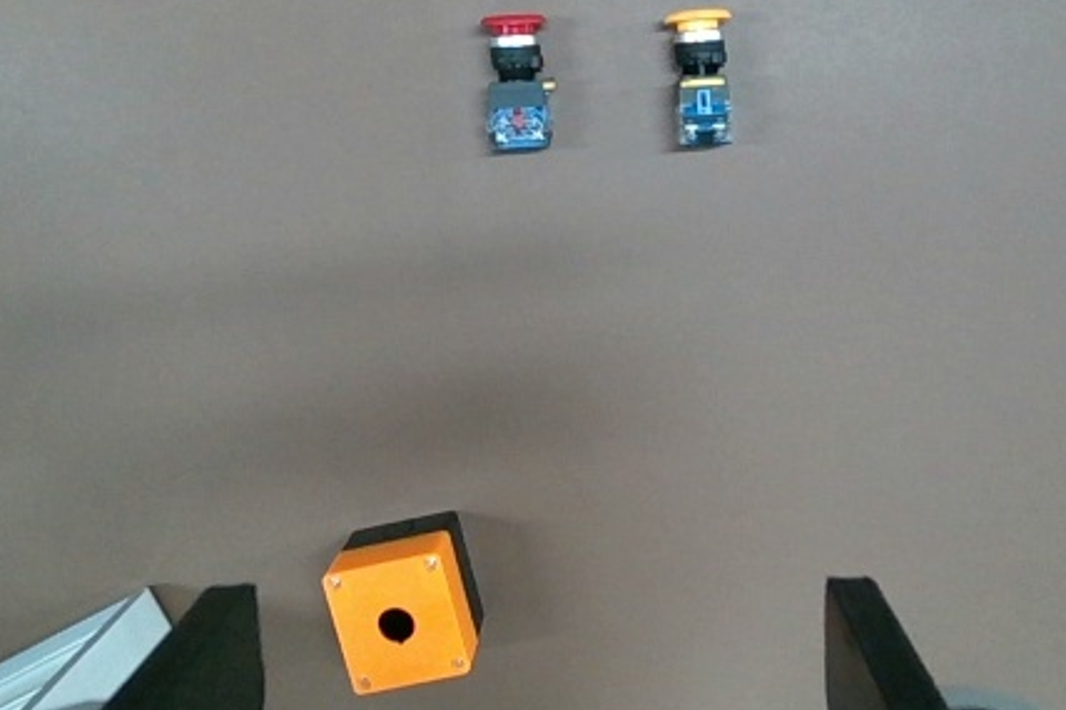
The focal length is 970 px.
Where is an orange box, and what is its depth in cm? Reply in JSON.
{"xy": [397, 586], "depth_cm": 56.7}
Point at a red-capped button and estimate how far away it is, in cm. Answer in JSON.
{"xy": [509, 21], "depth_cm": 54.8}
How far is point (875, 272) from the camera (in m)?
0.590
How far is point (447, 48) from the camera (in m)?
0.576
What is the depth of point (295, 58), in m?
0.580
